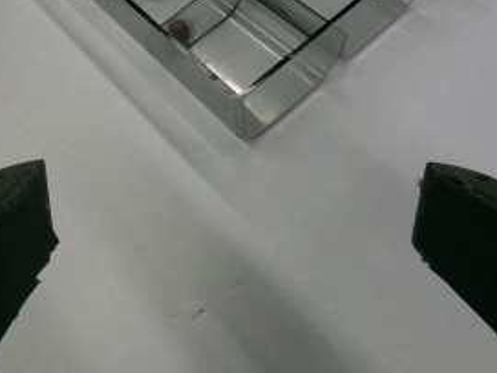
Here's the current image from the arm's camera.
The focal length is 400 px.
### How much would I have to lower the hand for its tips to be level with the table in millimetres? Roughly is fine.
Around 57 mm

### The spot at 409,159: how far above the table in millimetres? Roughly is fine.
Around 0 mm

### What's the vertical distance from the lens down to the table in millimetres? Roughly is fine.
Around 163 mm

